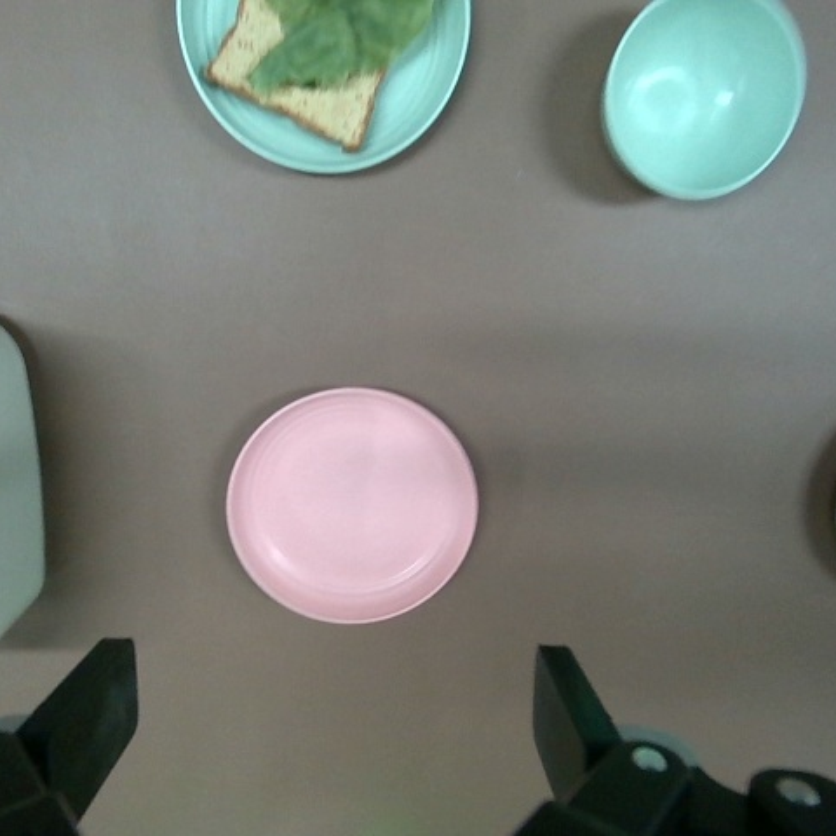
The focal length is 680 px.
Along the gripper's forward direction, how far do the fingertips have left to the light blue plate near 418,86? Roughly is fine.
0.34 m
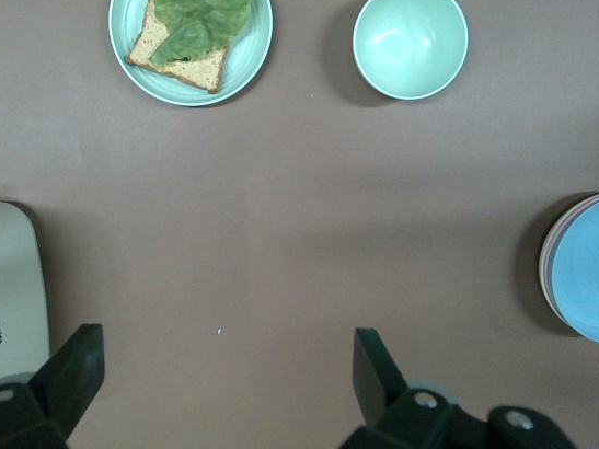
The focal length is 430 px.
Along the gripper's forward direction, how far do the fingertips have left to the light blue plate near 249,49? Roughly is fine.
0.39 m
